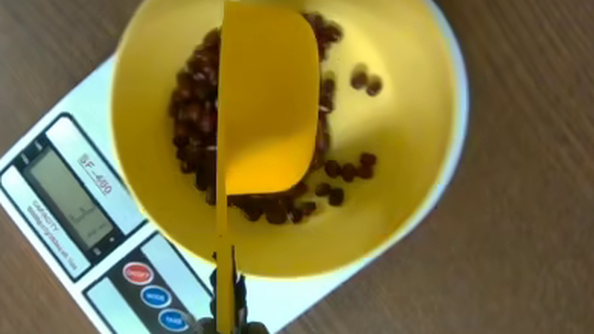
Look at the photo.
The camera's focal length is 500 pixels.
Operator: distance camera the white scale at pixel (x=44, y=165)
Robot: 23 cm
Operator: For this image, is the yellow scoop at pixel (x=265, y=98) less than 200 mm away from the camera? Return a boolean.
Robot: true
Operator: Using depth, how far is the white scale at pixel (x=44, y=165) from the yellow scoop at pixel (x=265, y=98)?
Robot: 15 cm
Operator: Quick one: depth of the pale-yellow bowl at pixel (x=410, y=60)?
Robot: 19 cm
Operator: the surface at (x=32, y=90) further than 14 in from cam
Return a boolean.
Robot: false
